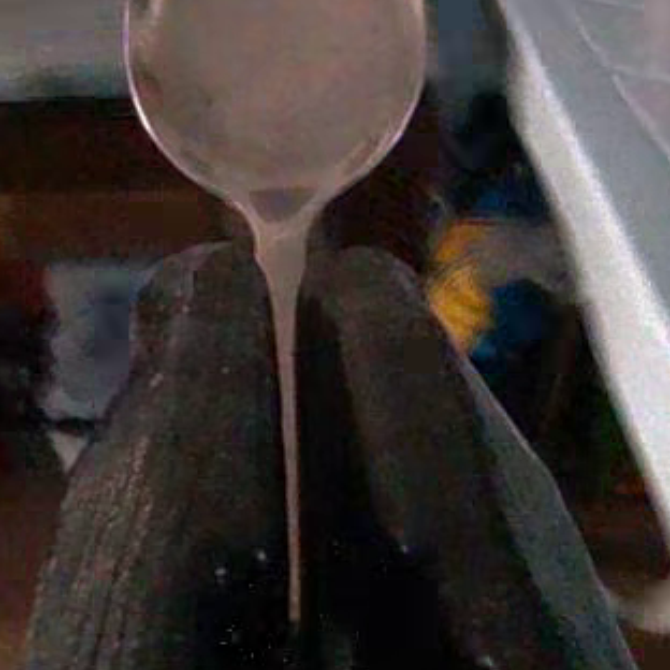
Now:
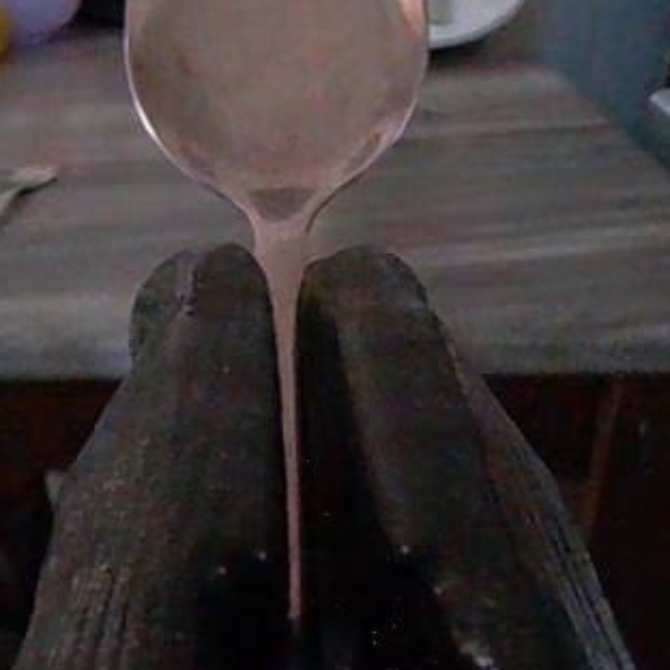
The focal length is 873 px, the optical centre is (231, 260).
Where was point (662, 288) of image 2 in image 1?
hidden
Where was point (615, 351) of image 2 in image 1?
hidden
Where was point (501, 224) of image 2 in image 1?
hidden
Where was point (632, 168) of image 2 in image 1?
out of view
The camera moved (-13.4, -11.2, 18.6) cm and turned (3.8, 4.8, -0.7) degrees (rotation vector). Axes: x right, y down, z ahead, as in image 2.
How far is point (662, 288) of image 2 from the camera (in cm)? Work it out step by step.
Match in image 1: hidden, so can't triangulate
Depth ≈ 34.4 cm
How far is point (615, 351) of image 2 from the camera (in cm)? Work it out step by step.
Match in image 1: hidden, so can't triangulate
Depth ≈ 31.1 cm
